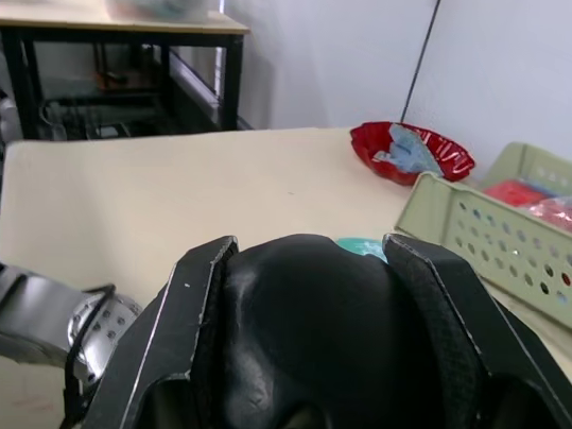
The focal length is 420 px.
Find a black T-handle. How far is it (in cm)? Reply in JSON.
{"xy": [318, 343], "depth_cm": 6.7}
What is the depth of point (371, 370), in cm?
6.6
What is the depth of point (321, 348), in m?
0.067
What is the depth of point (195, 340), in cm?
6.1
